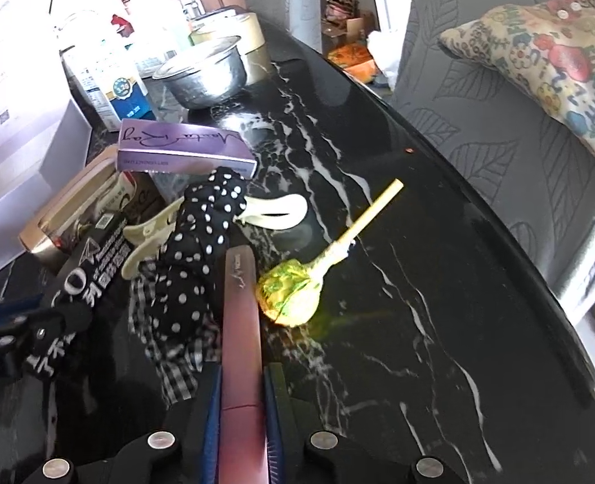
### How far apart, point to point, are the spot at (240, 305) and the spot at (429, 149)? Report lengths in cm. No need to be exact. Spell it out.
Seventeen centimetres

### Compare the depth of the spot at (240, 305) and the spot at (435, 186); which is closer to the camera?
The spot at (240, 305)

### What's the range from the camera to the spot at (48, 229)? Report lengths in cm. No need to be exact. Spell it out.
Eighteen centimetres

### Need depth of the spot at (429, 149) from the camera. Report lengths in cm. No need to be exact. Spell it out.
Twenty-two centimetres

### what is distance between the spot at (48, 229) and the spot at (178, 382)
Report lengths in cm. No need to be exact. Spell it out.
Fourteen centimetres

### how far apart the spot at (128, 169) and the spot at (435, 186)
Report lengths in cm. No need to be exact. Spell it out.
Nineteen centimetres

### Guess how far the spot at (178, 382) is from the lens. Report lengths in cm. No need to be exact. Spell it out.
Fourteen centimetres

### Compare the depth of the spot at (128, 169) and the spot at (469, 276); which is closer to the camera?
The spot at (469, 276)

